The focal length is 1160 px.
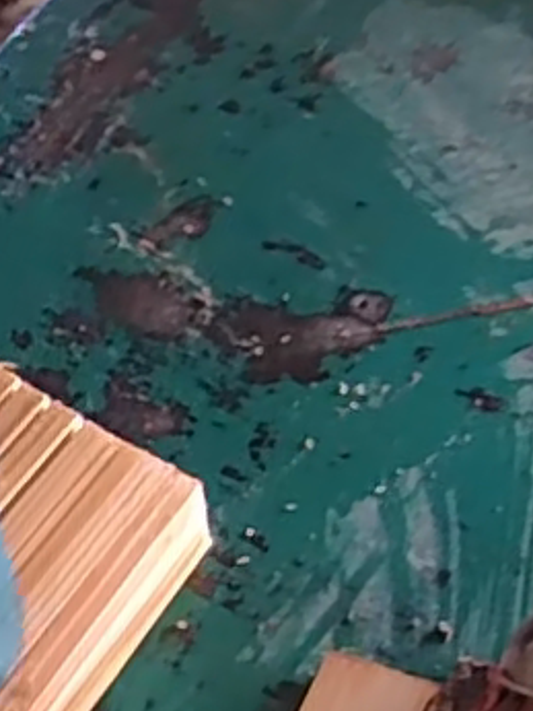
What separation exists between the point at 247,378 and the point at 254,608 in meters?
0.164

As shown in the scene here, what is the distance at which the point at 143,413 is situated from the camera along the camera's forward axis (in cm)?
75.2

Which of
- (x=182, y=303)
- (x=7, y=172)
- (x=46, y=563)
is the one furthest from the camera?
(x=7, y=172)

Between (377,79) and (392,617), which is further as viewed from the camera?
(377,79)

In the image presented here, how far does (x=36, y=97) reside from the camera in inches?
36.62

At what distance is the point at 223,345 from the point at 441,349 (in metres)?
0.144

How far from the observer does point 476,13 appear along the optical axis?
0.936 meters

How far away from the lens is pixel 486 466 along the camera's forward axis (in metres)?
0.712

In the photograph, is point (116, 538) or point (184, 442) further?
point (184, 442)

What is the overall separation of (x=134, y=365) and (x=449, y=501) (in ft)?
0.741

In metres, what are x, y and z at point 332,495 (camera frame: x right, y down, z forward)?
(0.040, 0.086, 0.707)

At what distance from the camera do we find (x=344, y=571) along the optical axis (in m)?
0.674

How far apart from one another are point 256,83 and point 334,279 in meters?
0.195

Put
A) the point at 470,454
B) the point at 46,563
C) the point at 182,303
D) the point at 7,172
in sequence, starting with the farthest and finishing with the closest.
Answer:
the point at 7,172, the point at 182,303, the point at 470,454, the point at 46,563

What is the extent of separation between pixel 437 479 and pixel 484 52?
371 mm

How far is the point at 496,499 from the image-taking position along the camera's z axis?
0.696 m

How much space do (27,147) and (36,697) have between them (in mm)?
467

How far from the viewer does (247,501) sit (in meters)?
0.709

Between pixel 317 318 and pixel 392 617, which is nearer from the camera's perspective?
pixel 392 617

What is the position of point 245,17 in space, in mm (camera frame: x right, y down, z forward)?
(-16, -261, 946)

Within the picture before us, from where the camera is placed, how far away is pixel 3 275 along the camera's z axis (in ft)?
2.708

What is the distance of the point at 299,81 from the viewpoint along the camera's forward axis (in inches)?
35.83

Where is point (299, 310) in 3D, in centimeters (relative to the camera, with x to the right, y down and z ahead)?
(2.2, -2.9, 79.2)
